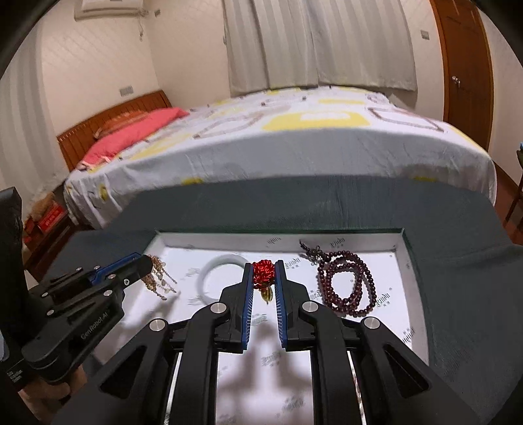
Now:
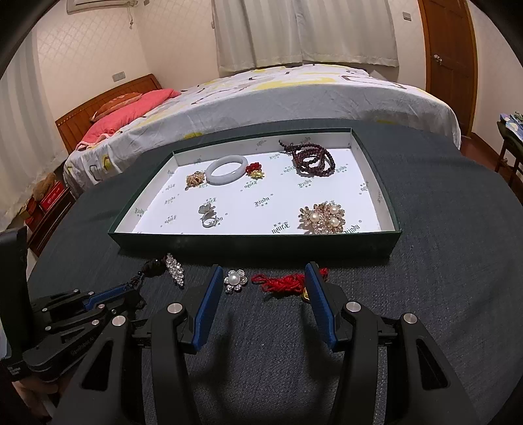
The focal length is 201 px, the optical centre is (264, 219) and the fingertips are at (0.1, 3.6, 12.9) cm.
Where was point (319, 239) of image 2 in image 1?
out of view
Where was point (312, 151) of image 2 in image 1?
[347, 265]
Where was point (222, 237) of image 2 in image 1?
out of view
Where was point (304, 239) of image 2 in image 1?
out of view
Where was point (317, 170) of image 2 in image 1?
[351, 307]
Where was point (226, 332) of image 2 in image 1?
out of view
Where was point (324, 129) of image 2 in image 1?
[365, 229]
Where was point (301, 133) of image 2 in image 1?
[332, 233]
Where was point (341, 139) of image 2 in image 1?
[386, 241]
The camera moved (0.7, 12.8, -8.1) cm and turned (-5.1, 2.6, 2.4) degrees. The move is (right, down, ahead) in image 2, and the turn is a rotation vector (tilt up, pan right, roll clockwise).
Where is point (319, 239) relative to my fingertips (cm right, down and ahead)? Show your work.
Same point in image 1: out of view, so can't triangulate
Depth: about 14.7 cm
Right of the camera: about 4.2 cm
Down from the camera: about 1.5 cm
Offset = (right, down, depth) - fingertips = (4.2, 1.5, 14.7) - (0.1, 3.6, 12.9) = (4.1, -2.1, 1.8) cm
Is that point where the fingertips would close? no
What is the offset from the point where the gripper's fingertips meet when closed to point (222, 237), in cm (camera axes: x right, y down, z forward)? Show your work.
Same point in image 1: out of view, so can't triangulate
Depth: about 16.4 cm
Right of the camera = (x - centre x) * depth / focal length = (222 - 264) * 16.4 / 201 = -3.4 cm
Down from the camera = (y - centre y) * depth / focal length = (237 - 219) * 16.4 / 201 = 1.5 cm
Offset = (right, down, depth) - fingertips = (-3.4, 1.5, 16.4) - (0.1, 3.6, 12.9) = (-3.5, -2.1, 3.5) cm
Is that point where the fingertips would close? no
